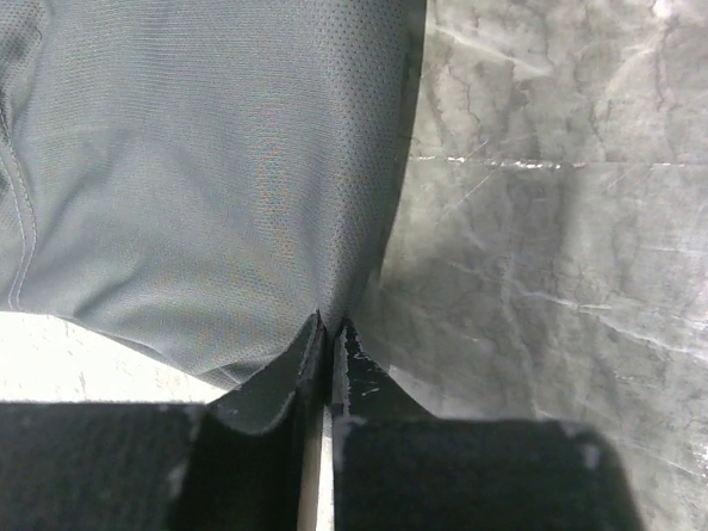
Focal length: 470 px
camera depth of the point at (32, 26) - 183 mm
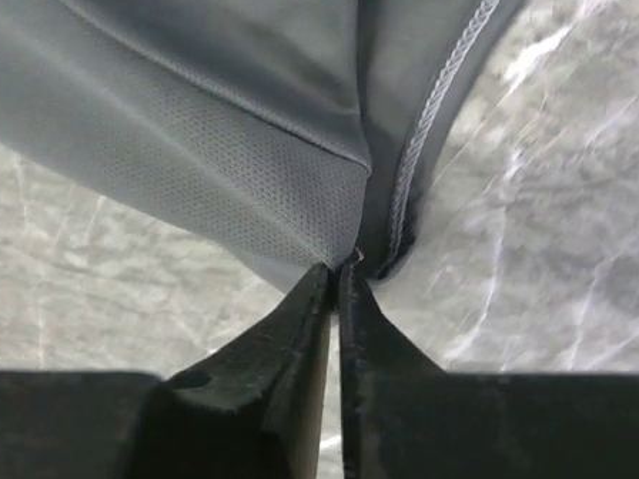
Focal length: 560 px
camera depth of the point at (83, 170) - 173 mm
